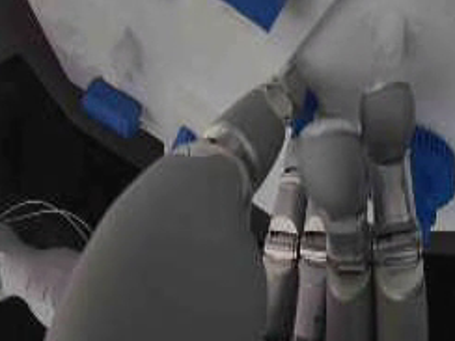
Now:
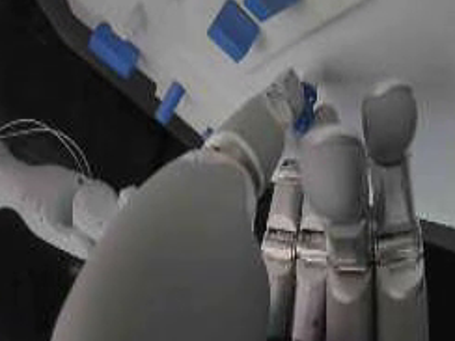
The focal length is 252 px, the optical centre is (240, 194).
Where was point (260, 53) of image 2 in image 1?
[297, 24]
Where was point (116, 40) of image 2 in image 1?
[112, 93]
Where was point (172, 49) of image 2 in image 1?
[174, 84]
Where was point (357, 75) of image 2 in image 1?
[452, 18]
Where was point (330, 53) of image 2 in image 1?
out of view
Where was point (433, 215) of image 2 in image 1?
out of view
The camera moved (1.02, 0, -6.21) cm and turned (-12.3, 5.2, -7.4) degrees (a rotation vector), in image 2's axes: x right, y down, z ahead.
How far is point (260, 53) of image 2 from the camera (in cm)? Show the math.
In image 1: (297, 24)
Lens distortion: too large to triangulate
Depth by eye ≈ 13.6 cm
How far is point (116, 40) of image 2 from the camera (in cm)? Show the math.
In image 1: (112, 93)
Lens distortion: too large to triangulate
Depth by eye ≈ 25.5 cm
